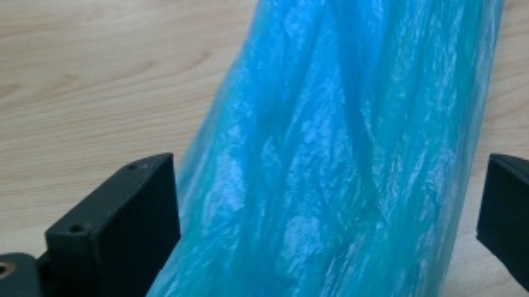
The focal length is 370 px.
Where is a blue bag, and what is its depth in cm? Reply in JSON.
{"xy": [322, 177], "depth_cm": 15.8}
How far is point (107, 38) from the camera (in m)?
0.24
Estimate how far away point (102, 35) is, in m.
0.24
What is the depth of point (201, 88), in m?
0.20
